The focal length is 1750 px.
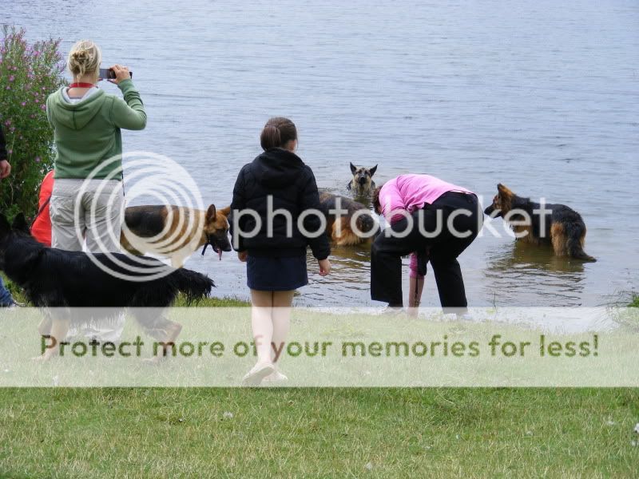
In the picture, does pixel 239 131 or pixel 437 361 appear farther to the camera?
pixel 239 131

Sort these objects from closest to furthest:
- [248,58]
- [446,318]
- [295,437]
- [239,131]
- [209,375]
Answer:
[295,437], [209,375], [446,318], [239,131], [248,58]

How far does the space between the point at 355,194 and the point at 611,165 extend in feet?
29.9

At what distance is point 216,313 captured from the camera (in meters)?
15.3

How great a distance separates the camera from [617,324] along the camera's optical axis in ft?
53.0

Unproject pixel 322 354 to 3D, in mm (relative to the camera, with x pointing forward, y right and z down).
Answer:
(12867, 21, 843)

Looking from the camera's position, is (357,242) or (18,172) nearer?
(18,172)

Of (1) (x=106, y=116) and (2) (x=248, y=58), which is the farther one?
(2) (x=248, y=58)

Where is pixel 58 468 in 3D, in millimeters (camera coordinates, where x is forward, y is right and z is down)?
(8625, -1286, 1129)

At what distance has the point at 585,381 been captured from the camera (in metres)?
12.0

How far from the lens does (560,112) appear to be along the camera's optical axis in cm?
5206

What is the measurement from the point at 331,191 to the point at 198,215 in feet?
39.6

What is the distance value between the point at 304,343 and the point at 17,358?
237 centimetres

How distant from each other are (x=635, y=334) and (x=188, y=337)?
4102 mm

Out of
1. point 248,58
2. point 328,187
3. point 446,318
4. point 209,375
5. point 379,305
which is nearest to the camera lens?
point 209,375

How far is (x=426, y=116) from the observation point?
1978 inches

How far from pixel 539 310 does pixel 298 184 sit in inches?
315

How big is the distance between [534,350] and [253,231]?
3594 millimetres

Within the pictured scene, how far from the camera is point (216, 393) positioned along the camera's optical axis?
1099cm

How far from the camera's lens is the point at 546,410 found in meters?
10.9

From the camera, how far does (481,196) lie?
3294cm

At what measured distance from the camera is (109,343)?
1248cm

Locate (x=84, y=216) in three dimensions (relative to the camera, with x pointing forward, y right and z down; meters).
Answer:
(11.97, -1.61, -0.16)
